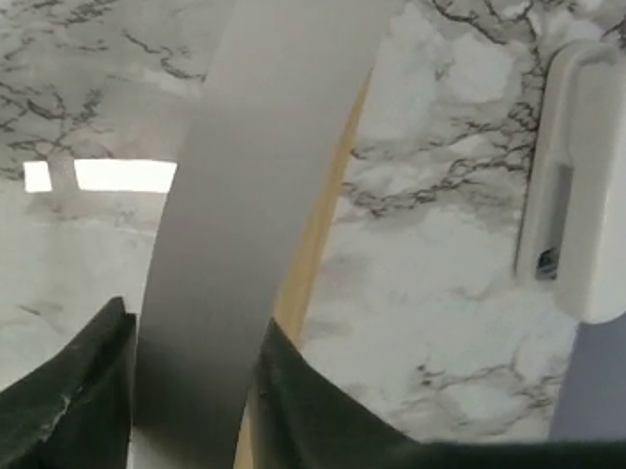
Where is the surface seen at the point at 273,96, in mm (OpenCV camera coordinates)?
(-6, -21, 104)

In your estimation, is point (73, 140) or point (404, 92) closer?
point (73, 140)

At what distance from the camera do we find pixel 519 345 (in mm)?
339

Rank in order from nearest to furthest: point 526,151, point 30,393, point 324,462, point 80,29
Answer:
point 324,462, point 30,393, point 80,29, point 526,151

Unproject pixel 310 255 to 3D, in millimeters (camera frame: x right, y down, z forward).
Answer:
(-2, 7, 246)

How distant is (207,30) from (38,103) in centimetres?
5.7

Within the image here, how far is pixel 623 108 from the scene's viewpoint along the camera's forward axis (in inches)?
9.99

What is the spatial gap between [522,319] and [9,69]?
0.247 meters

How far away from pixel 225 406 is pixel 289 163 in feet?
0.143

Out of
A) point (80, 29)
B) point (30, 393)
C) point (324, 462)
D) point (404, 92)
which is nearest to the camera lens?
point (324, 462)

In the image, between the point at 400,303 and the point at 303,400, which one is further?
the point at 400,303

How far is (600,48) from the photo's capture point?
270mm

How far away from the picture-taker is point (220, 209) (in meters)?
0.109

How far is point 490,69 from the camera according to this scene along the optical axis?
267 millimetres

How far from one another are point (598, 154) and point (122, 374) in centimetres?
20.7

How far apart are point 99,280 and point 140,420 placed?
4.52 inches

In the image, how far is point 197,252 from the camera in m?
0.111

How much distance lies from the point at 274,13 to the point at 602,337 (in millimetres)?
320

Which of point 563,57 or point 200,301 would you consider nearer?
point 200,301

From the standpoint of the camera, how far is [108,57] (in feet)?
0.664

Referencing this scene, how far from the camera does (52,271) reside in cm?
22.1

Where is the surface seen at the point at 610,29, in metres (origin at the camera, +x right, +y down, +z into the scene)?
(0.115, -0.080, 0.285)

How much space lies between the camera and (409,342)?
1.008 feet
